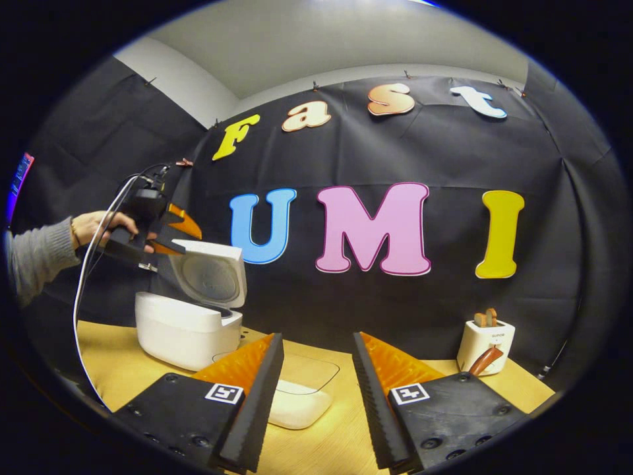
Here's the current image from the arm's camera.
Q1. Guess how far the white rice cooker at column 187, row 333 is from the lens. Roughly is fine.
A1. 341 millimeters

Q2. is pixel column 424, row 219 further away than 300 millimeters from cam
True or false?
A2. True

Q3. depth check: pixel column 470, row 184 vs pixel column 331, row 332, which is farther
A3. Pixel column 331, row 332

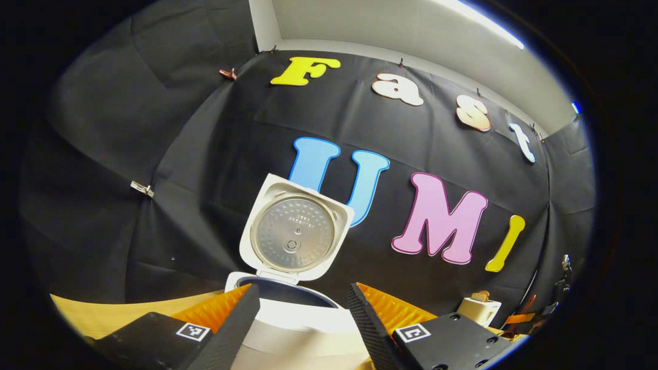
Q4. Guess how far pixel column 296, row 92 is from the lens. Roughly is fine.
A4. 753 millimeters

Q5. is pixel column 363, row 280 further away than 880 millimeters from cam
True or false?
A5. False

Q6. depth check: pixel column 390, row 336 vs pixel column 407, row 65, which is farther
A6. Pixel column 407, row 65

